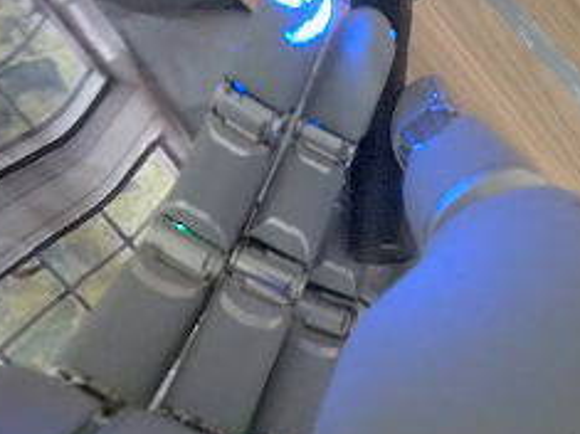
[request] Depth of the point at (92, 53) from the viewer in meters?
[reply] 0.568
[request] The point at (230, 8) — depth in meters?
[reply] 0.659
[request] Could you estimate how far the point at (77, 1) is from the camera in meters?
[reply] 0.573
[request] Please identify which of the point at (90, 203) and the point at (494, 92) is nearest the camera.
[reply] point at (494, 92)
[request] So how far away from us is the point at (151, 196) in this picture in meters?
[reply] 0.558
[request] How far apart, point to point, are the point at (3, 240) and the point at (230, 8) in meters?
[reply] 0.336
